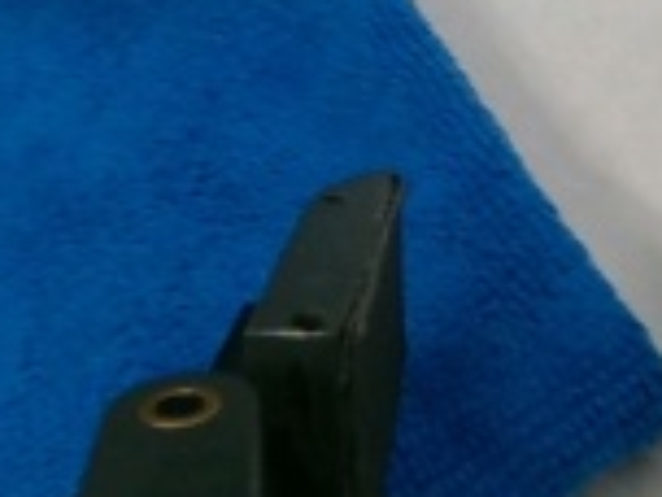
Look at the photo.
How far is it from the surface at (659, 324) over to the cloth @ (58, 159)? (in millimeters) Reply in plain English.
Around 103 millimeters.
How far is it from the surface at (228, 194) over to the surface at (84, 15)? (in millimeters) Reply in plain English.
Around 61 millimeters.
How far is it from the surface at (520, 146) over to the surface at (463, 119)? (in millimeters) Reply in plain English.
Around 20 millimeters.
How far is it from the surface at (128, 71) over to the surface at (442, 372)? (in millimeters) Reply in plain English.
Around 93 millimeters.
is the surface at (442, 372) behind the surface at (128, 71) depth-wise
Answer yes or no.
No.
